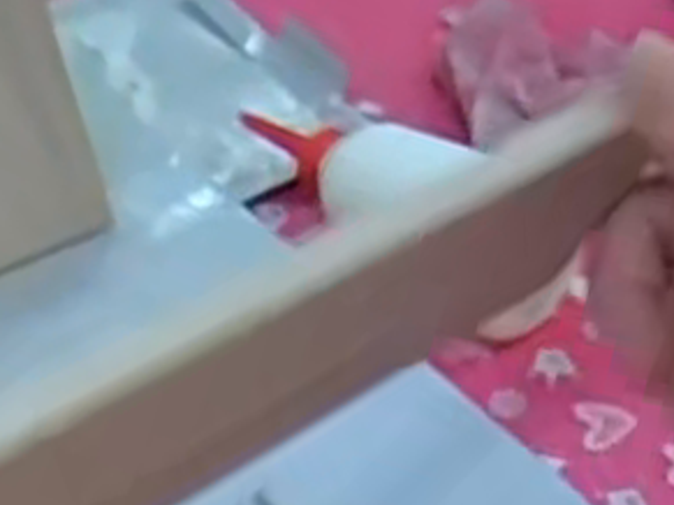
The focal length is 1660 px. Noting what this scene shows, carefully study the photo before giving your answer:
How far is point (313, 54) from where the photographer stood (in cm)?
74.2

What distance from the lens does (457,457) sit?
0.56 m

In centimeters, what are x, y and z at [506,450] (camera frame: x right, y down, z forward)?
(5.9, 6.9, 58.3)

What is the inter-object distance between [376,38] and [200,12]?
0.09m

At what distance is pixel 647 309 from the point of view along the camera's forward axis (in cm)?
39.5

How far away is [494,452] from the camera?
22.81 inches

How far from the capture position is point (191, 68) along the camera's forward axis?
0.75 meters

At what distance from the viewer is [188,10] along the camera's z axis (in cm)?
78.2

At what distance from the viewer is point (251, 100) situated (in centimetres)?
73.1

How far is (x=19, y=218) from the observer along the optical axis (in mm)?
627

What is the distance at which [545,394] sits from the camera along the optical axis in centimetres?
63.1

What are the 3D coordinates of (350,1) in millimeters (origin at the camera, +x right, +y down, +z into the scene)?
(7, -125, 823)

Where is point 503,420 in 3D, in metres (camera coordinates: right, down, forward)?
(0.062, 0.063, 0.621)
